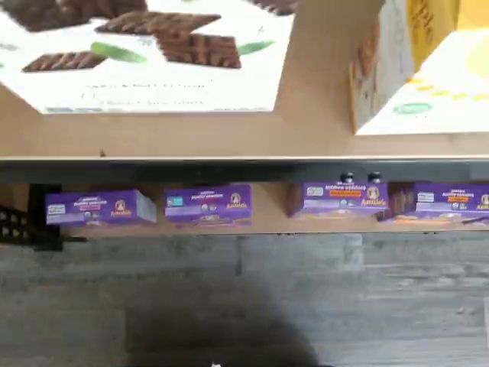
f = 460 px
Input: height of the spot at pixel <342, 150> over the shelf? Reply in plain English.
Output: The spot at pixel <342, 150> is 0 mm above the shelf.
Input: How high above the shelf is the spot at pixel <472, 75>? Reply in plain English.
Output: Measured up from the shelf, the spot at pixel <472, 75> is at 97 mm.
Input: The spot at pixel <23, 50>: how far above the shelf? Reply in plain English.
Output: The spot at pixel <23, 50> is 90 mm above the shelf.
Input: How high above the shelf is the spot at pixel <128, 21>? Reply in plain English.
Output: The spot at pixel <128, 21> is 113 mm above the shelf.
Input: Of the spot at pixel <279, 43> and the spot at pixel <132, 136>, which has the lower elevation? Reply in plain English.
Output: Of the spot at pixel <279, 43> and the spot at pixel <132, 136>, the spot at pixel <132, 136> is lower.
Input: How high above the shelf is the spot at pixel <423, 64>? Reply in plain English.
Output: Measured up from the shelf, the spot at pixel <423, 64> is at 108 mm.
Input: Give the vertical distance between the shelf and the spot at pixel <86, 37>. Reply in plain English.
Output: Relative to the shelf, the height of the spot at pixel <86, 37> is 102 mm.
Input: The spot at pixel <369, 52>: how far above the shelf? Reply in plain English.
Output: The spot at pixel <369, 52> is 43 mm above the shelf.
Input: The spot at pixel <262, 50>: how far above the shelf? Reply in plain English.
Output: The spot at pixel <262, 50> is 85 mm above the shelf.
